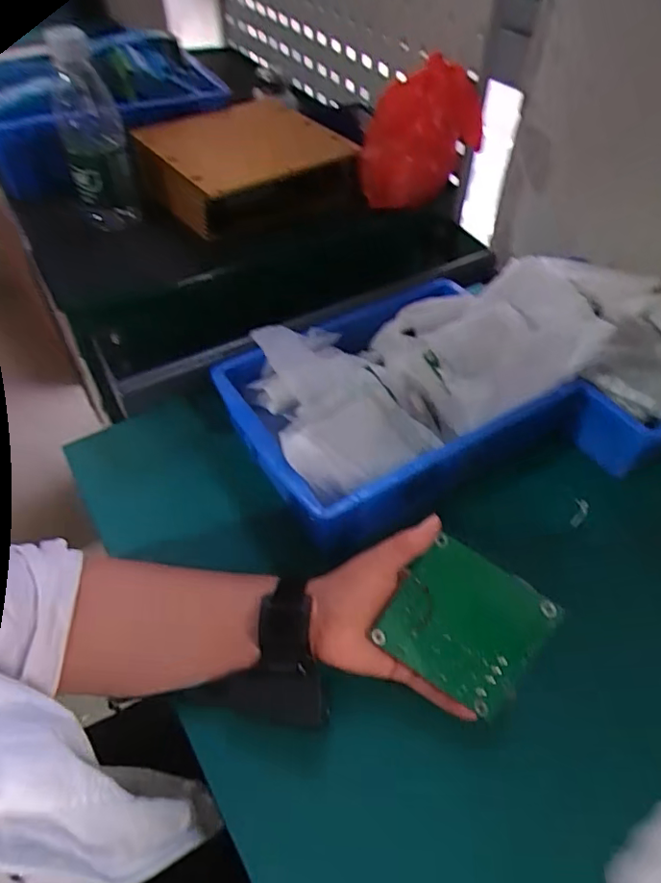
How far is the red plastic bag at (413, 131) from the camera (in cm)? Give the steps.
Edges: (470, 79), (363, 194)
Physical span ≈ 17.8 cm
Apparent span = √((470 - 363)² + (194 - 79)²) = 157 px
Focal length ≈ 560 px
Distance = focal length × physical span / apparent span = 560 × 17.8 / 157 = 63.5 cm
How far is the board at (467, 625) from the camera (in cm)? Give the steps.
Edges: (399, 584), (528, 666)
Physical span ≈ 10.1 cm
Apparent span = √((528 - 399)² + (666 - 584)²) = 153 px
Distance = focal length × physical span / apparent span = 560 × 10.1 / 153 = 37.0 cm
